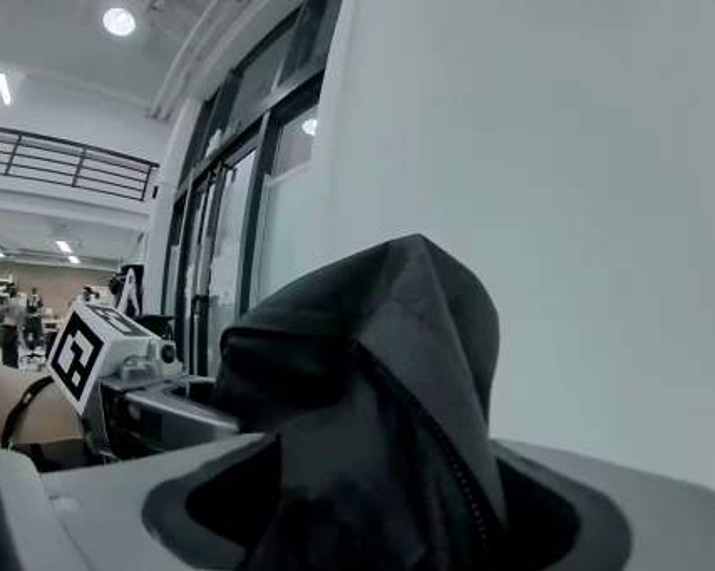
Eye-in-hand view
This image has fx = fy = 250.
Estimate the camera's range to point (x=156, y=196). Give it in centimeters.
Close to 305.9 cm.
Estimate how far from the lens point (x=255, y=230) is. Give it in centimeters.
I'd say 159.0 cm.
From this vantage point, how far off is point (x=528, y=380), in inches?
Estimated at 14.6 in.
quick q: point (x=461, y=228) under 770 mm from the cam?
yep
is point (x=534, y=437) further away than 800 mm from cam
nope
